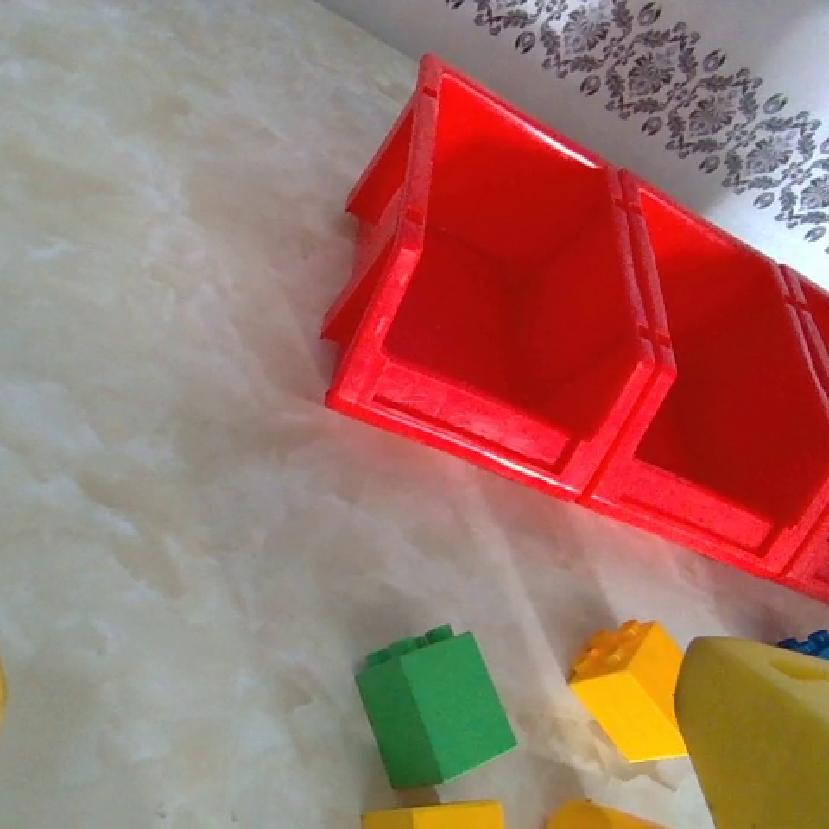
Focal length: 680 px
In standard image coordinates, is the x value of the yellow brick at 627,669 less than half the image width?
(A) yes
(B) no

B

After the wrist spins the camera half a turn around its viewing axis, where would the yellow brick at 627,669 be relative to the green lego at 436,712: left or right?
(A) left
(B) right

A

